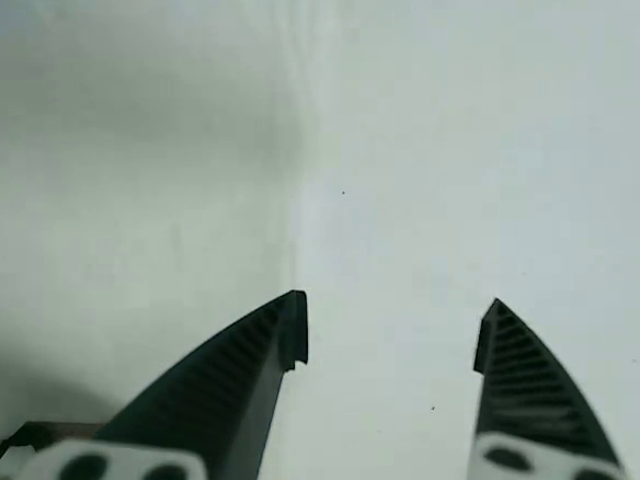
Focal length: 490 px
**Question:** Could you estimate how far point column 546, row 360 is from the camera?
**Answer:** Roughly 0.100 m from the viewpoint.

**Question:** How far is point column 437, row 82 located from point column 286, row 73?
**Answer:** They're about 0.056 m apart.

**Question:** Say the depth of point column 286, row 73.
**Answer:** It's roughly 0.180 m from the lens.

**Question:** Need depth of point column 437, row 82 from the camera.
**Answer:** That's 0.183 m.

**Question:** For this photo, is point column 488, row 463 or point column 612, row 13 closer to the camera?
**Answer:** Point column 488, row 463.

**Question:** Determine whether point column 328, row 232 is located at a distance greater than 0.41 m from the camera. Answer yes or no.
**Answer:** no

